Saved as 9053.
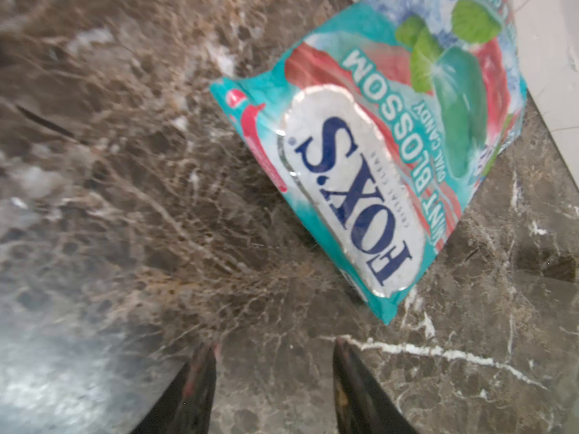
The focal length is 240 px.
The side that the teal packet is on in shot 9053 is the right.
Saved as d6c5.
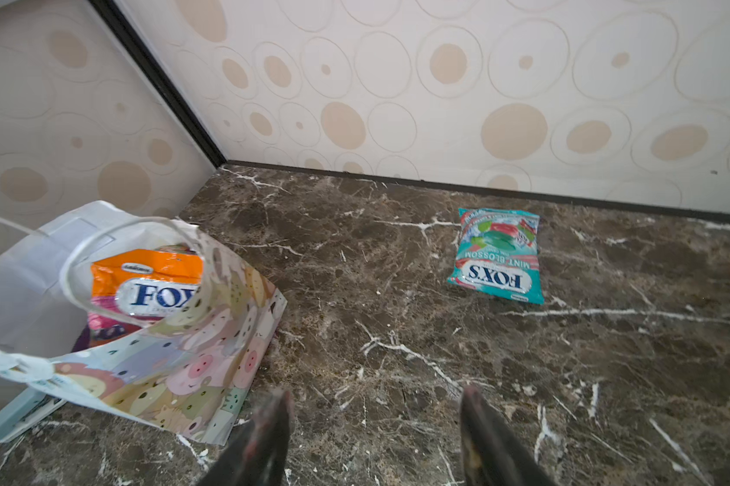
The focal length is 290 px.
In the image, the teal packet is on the right.
